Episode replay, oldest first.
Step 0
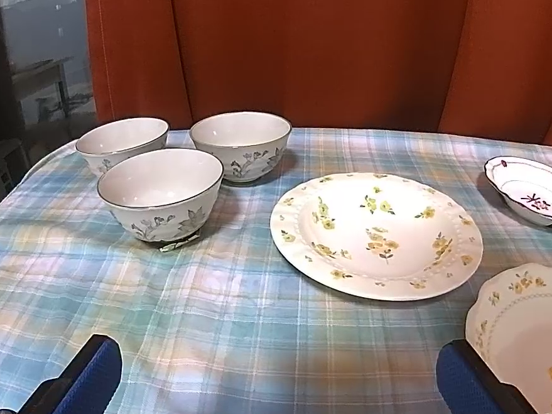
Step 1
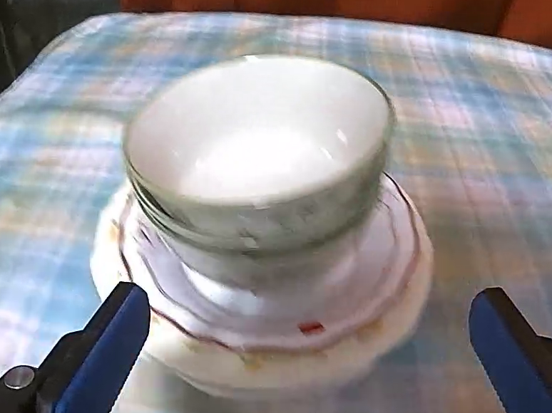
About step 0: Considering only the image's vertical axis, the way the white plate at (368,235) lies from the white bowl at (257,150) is down.
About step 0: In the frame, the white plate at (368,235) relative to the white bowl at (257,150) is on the right.
